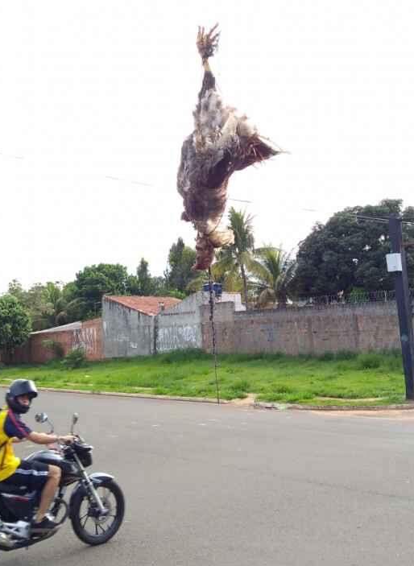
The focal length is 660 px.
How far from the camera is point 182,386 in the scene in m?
24.5

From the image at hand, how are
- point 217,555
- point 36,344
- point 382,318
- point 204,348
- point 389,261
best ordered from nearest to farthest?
point 217,555 < point 389,261 < point 382,318 < point 204,348 < point 36,344

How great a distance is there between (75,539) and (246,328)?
24.3 meters

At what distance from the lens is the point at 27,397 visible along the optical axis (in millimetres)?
5593

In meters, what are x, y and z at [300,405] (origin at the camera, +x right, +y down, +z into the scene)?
(2.58, 3.37, 18.22)

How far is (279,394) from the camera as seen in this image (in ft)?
65.4

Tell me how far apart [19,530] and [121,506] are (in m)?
1.11

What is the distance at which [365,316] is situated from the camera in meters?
25.7

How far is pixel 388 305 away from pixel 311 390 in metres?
6.54

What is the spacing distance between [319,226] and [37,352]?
21.2 m

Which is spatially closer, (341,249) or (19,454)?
(19,454)

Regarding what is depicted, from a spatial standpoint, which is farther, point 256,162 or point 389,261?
point 389,261

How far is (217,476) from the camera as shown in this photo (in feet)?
28.5

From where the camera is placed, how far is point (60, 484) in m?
5.72

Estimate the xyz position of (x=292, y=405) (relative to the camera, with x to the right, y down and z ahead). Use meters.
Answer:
(2.39, 3.40, 18.41)

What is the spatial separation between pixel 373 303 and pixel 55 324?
33623 mm

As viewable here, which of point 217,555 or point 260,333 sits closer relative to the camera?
point 217,555

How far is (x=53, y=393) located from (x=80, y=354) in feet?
40.8

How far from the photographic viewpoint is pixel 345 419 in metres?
15.4

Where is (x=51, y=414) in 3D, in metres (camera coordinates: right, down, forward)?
(-4.18, 3.52, 17.72)

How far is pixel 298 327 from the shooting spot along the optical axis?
91.8 feet

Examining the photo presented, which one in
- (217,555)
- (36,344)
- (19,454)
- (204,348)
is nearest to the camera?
(217,555)

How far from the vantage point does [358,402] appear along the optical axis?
1771 centimetres
